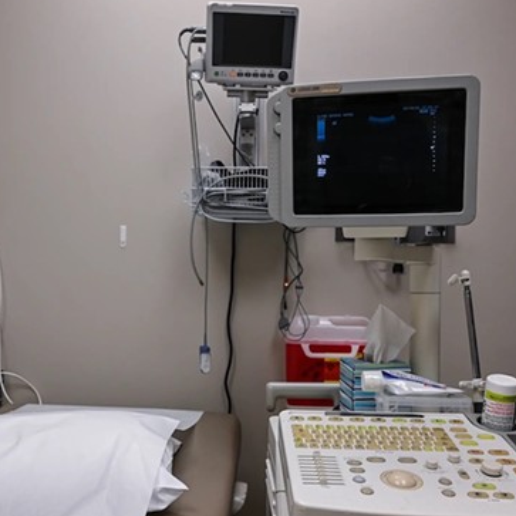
How distant is the ultrasound keyboard near 412,484 from the electrical cord near 230,324 in cm?

approximately 84 centimeters

Need the farther of the ultrasound keyboard near 412,484 and the electrical cord near 230,324 from the camera.

the electrical cord

